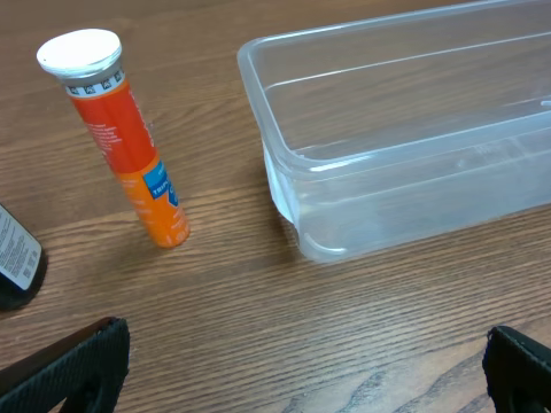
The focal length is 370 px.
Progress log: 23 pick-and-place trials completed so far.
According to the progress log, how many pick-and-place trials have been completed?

23 trials

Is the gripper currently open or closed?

The gripper is open.

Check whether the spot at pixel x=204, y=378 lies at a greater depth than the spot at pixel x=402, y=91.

no

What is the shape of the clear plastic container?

The clear plastic container is rectangular with rounded corners.

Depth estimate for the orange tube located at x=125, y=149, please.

around 19.9 cm

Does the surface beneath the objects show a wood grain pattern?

Yes, the surface shows a wood grain pattern.

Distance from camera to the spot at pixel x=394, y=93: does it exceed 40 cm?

no

